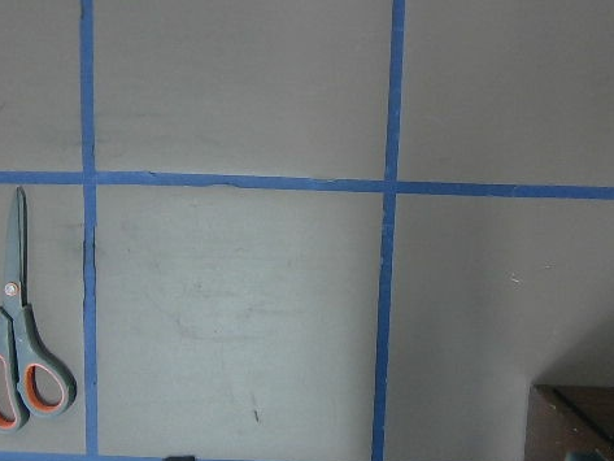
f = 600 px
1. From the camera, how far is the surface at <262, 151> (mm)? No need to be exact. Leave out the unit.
483
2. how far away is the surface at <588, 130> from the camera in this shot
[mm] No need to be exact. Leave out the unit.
469
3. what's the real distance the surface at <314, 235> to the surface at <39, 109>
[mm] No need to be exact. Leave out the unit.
240
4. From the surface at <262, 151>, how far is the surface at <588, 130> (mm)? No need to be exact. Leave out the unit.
259
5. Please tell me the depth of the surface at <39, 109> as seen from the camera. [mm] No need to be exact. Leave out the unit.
490
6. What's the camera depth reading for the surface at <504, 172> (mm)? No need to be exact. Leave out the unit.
475
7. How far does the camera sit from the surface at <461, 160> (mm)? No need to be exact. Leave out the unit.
476
